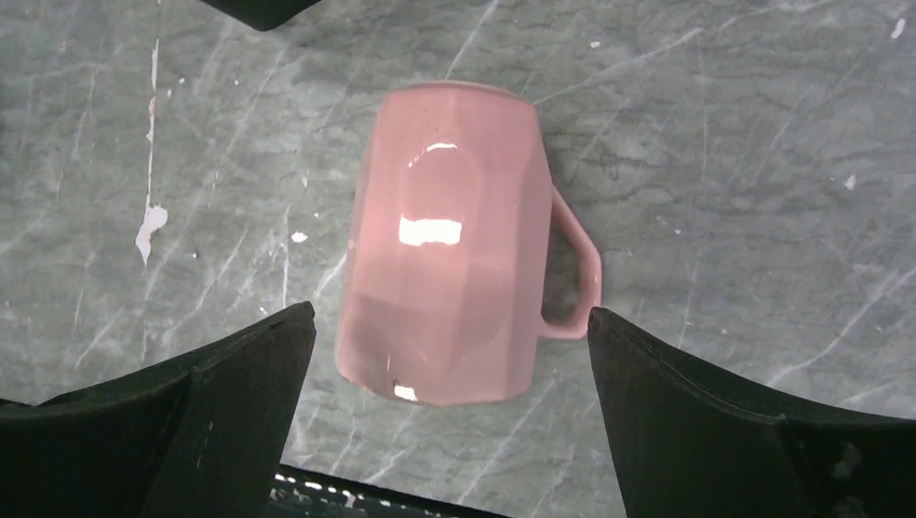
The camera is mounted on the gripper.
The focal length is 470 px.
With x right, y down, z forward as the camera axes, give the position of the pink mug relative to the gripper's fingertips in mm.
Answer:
-3, 4, 8
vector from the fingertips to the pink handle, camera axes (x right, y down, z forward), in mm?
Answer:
57, 17, 79
